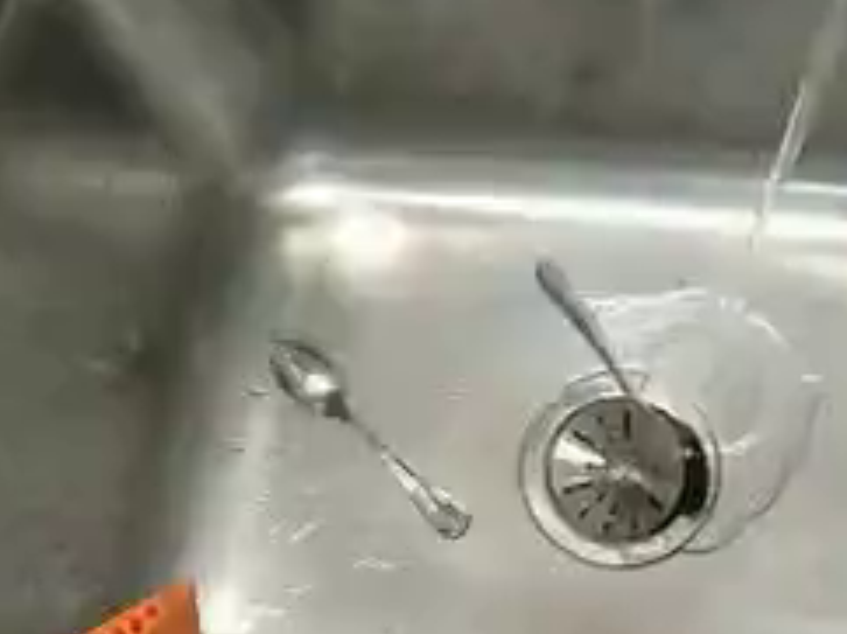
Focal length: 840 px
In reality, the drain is 112 mm wide.
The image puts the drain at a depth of 480 mm.
